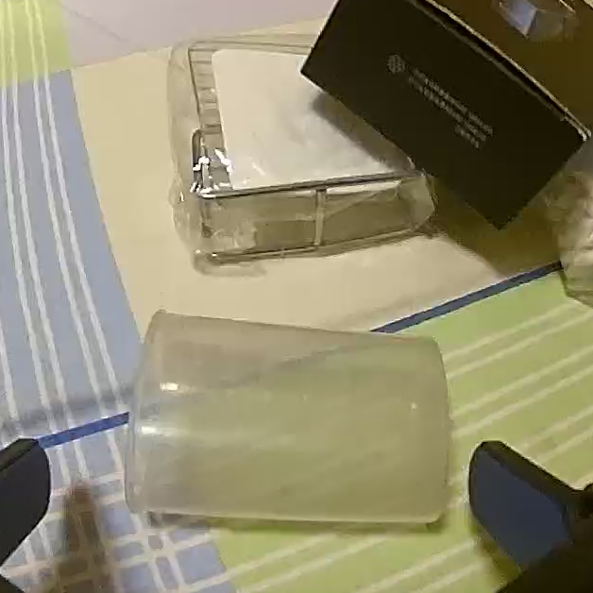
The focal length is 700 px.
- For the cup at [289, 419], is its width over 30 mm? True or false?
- true
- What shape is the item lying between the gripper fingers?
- A slightly tapered cylinder
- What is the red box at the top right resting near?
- The box is black, not red; it's by a plastic-wrapped item.
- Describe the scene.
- A translucent plastic cup lies on its side on a patterned cloth of blue, green and cream, between two dark gripper fingers. Behind it are a clear plastic-wrapped item and a dark box with small pale print. Part of another crinkly clear wrapping shows at the right edge.
